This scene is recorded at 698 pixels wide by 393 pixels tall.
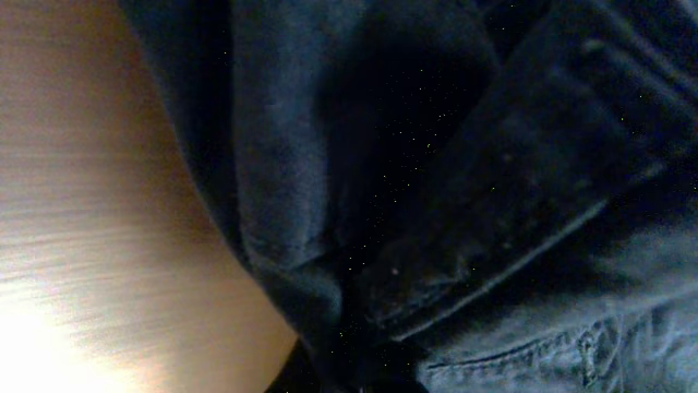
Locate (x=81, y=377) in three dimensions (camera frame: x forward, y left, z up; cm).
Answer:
(8.3, 6.4, -4.3)

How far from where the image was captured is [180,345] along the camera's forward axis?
0.301 feet

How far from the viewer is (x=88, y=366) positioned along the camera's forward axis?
8.3 centimetres

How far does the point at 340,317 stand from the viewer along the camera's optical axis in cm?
9.5

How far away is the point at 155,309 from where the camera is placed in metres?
0.084

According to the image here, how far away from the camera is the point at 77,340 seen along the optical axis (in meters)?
0.079

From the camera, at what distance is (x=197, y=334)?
0.093 m

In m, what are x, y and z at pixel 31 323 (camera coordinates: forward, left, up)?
(0.073, 0.066, -0.026)

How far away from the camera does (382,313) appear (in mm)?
99

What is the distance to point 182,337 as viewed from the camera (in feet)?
0.298

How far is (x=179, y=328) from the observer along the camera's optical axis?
8.9cm
